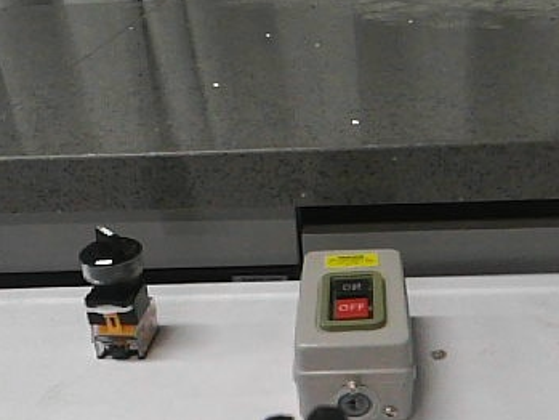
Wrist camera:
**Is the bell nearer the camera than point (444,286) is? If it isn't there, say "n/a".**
n/a

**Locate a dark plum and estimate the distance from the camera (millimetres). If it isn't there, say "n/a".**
n/a

